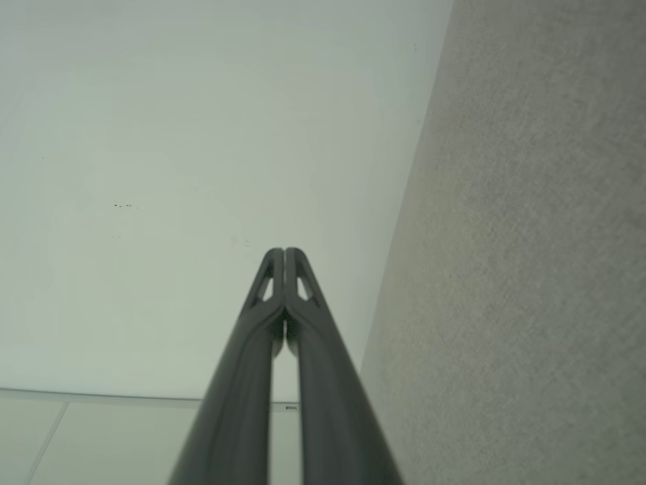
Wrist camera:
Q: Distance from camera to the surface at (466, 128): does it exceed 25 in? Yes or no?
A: No
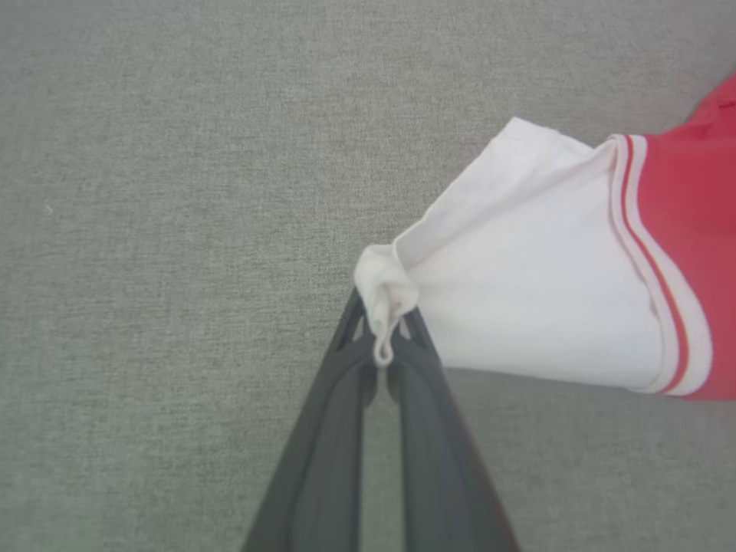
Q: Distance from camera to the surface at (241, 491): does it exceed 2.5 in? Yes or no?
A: Yes
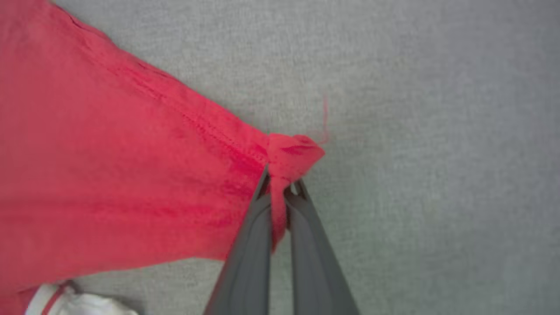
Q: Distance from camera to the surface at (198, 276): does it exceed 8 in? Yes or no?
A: No
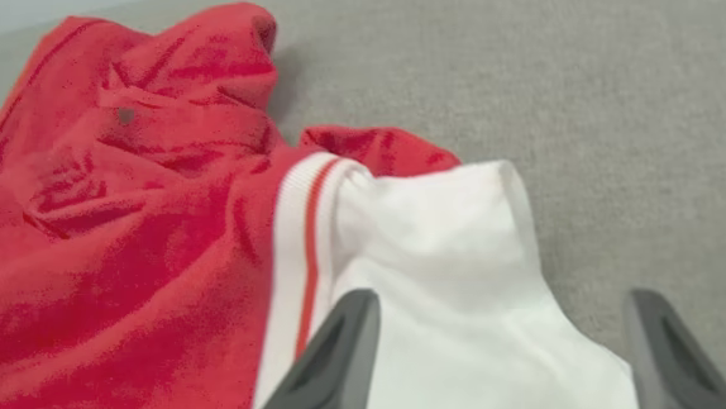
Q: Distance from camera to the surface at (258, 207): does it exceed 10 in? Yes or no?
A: No
